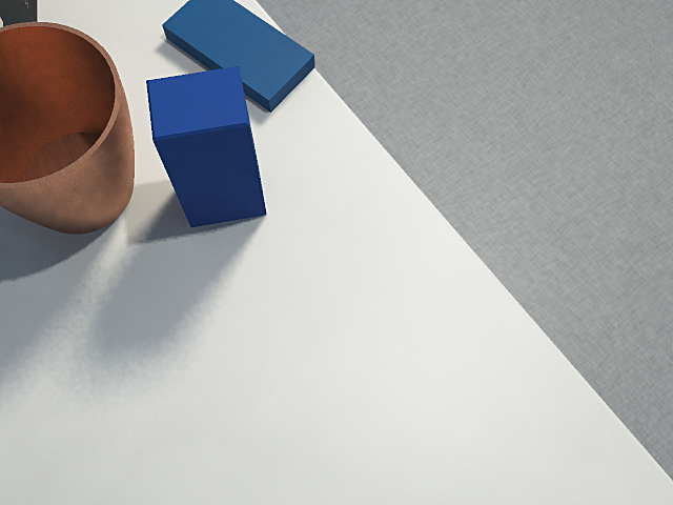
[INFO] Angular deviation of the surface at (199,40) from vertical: 90°
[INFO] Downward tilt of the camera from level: 68°
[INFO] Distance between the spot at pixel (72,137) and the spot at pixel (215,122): 9.6cm
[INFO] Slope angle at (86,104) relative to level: 78°
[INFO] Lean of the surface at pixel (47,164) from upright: 90°
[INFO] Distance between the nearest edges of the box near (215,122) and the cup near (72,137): 0.9cm
